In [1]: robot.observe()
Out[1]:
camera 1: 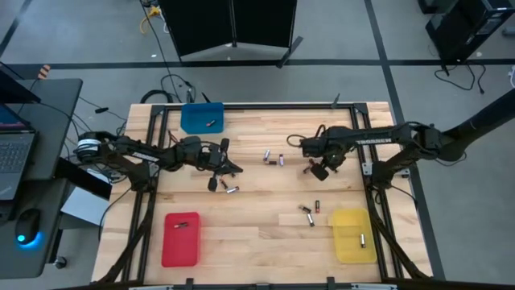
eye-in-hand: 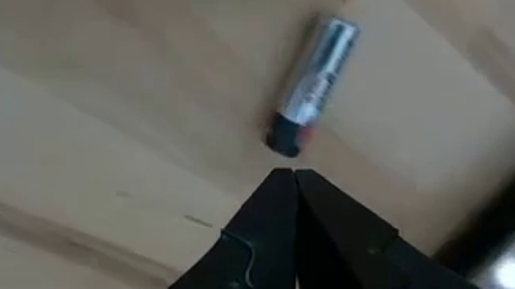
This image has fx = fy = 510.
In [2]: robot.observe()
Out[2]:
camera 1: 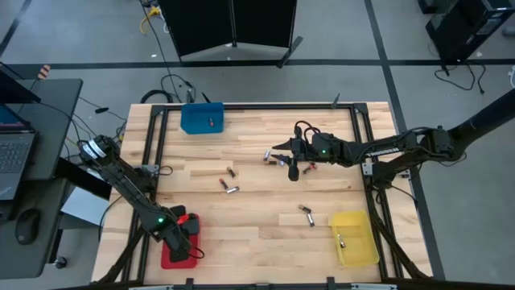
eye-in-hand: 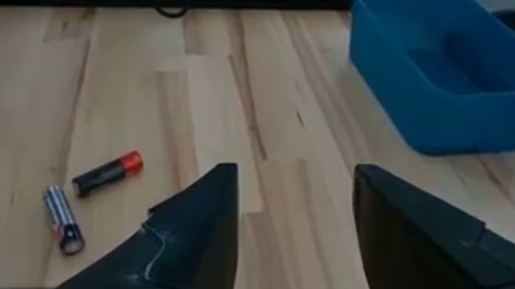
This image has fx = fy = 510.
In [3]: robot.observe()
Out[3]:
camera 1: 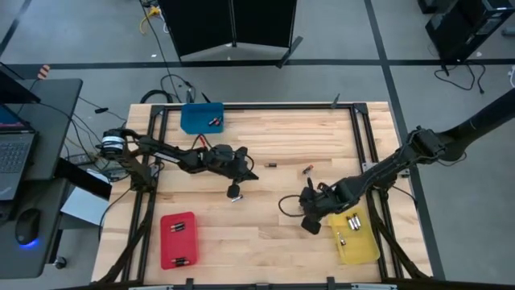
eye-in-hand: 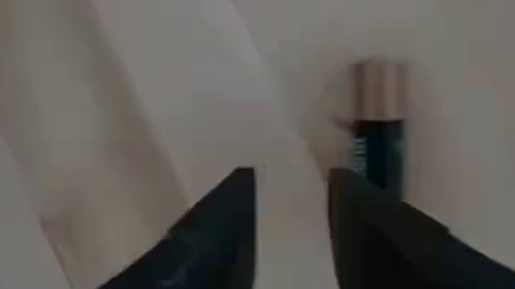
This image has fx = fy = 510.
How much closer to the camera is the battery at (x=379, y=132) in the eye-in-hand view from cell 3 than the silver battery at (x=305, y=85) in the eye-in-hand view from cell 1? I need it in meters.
0.032
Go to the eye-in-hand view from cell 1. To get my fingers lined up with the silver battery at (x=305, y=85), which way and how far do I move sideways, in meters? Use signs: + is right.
+0.009
